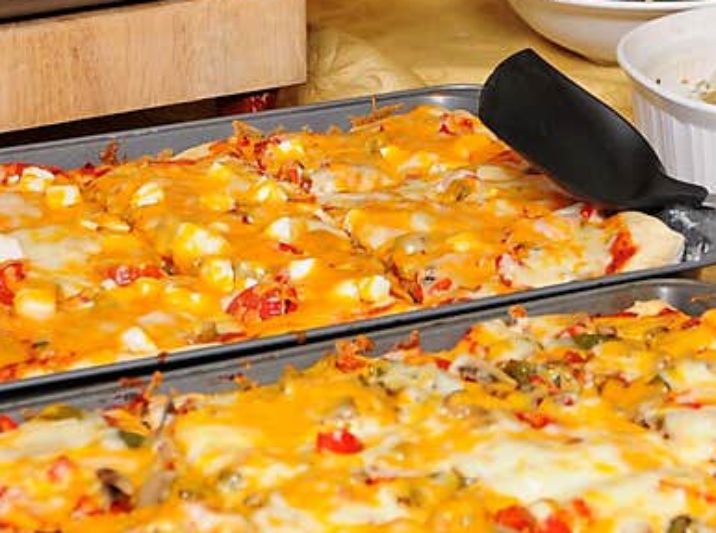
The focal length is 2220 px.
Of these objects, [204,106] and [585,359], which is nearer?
[585,359]

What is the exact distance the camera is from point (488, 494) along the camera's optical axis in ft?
3.84

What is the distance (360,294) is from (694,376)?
0.24m

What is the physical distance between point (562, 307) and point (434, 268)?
103 millimetres

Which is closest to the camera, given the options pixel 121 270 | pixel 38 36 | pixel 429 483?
pixel 429 483

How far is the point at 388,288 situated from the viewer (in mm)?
1442

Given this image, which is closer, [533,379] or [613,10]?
[533,379]

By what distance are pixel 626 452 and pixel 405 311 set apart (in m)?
0.23

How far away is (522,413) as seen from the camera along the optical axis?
1.26 m

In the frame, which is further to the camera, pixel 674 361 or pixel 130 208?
pixel 130 208

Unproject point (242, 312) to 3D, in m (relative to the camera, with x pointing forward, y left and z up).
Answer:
(1.43, 0.07, -0.03)

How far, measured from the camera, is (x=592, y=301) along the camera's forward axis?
1.41m

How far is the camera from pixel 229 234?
1.52 m

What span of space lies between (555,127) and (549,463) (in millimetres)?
449

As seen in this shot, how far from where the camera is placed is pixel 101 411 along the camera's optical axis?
127 centimetres

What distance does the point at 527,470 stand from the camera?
118 centimetres

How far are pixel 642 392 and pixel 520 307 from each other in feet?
0.46

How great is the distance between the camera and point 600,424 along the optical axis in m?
1.25

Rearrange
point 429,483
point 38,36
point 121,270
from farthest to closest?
point 38,36
point 121,270
point 429,483

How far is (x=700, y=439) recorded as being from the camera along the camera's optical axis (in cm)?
122

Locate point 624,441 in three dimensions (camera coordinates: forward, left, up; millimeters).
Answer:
(1220, -146, -96)

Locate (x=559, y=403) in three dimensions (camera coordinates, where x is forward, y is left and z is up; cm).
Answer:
(127, -12, -8)

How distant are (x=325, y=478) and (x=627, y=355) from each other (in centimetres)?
23
